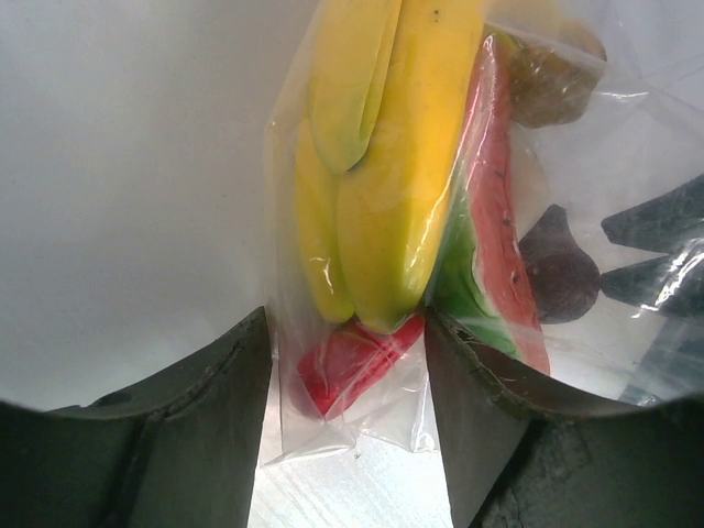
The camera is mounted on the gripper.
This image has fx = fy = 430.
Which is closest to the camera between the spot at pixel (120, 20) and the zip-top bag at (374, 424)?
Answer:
spot at pixel (120, 20)
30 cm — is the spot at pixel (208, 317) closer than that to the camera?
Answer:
Yes
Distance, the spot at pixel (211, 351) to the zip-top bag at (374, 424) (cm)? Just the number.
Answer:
11.0
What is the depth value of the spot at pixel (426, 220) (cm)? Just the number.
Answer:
11.7
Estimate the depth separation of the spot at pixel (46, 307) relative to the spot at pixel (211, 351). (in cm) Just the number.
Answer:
2.5
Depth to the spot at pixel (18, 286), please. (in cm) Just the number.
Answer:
12.3
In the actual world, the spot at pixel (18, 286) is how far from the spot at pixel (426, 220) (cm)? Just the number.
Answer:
11.9
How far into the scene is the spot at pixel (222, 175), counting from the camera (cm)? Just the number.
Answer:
15.3
